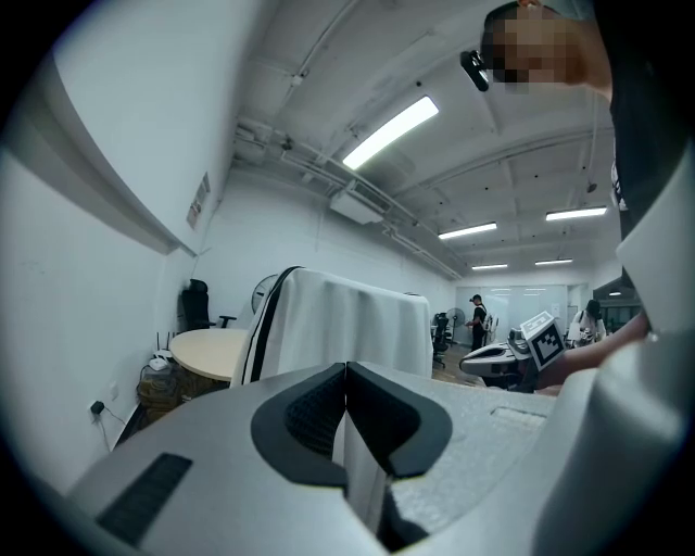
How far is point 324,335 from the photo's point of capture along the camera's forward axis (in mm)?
176

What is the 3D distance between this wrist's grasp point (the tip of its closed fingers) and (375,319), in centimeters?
9.6

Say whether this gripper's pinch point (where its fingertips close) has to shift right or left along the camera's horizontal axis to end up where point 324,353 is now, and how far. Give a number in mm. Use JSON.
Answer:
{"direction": "left", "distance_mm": 35}

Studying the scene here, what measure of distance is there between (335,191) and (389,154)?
3.909 feet

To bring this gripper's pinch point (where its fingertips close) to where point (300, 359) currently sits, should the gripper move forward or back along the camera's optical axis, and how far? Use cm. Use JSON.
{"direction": "forward", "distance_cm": 5.2}

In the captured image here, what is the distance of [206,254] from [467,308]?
310.47 inches

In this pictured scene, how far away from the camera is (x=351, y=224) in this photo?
347.8cm

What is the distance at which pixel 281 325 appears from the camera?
18.3cm

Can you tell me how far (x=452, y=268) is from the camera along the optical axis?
5.877m

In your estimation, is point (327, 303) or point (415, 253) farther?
point (415, 253)

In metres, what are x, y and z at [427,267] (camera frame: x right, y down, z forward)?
(2.785, -0.429, 5.496)

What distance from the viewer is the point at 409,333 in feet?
0.783

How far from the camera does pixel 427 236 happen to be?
470.2cm

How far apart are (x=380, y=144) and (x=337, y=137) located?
0.735 m

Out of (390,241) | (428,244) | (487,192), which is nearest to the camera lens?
(487,192)

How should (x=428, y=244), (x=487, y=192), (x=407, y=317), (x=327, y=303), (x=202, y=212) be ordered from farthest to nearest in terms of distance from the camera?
1. (x=428, y=244)
2. (x=487, y=192)
3. (x=202, y=212)
4. (x=407, y=317)
5. (x=327, y=303)

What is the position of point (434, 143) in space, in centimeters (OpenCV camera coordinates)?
(128.9, -203.8, 187.7)

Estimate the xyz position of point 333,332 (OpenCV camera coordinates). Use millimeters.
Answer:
(-17, 60, 180)

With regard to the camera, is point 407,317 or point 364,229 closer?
point 407,317

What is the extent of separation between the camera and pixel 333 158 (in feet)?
7.563

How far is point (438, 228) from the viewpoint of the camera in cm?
458.8

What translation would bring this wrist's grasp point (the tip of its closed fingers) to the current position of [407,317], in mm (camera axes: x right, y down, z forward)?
(82, 4, 128)

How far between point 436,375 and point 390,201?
11.182 feet

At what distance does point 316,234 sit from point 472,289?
6.316 m

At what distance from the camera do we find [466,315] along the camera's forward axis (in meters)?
5.656

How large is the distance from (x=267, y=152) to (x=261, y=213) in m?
0.973

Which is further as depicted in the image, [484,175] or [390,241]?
[390,241]
